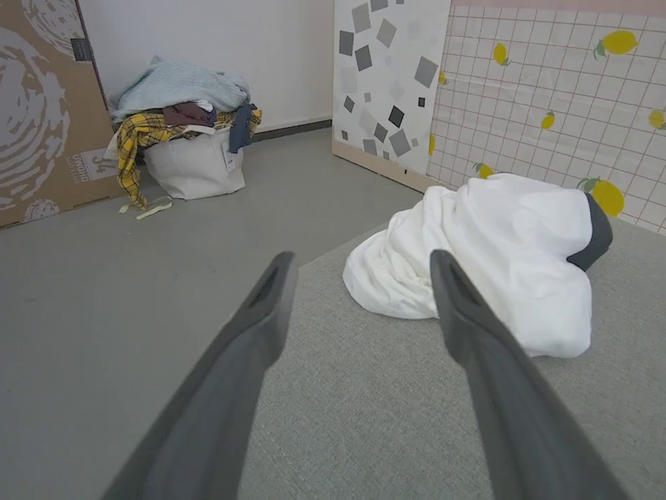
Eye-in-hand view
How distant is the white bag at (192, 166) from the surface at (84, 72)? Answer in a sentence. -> A straight line from the surface at (84, 72) to the white bag at (192, 166) would be 416 millimetres long.
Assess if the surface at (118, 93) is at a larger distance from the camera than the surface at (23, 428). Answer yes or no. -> yes
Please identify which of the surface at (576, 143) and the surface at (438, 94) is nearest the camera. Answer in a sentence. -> From the camera's viewpoint, the closer of the surface at (576, 143) and the surface at (438, 94) is the surface at (576, 143).
